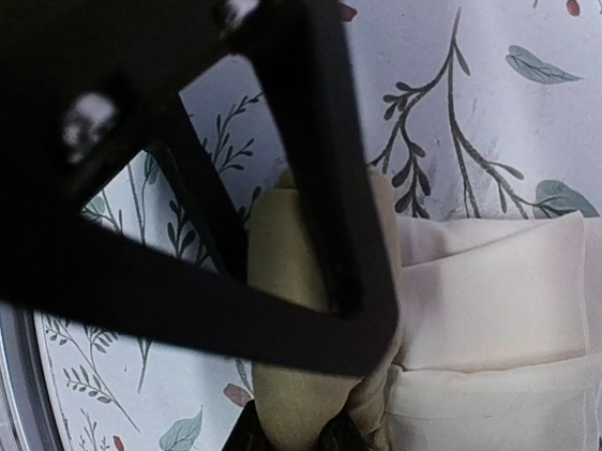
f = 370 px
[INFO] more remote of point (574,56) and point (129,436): point (129,436)
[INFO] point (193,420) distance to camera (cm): 11
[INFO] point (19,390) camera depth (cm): 15
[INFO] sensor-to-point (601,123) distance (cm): 8
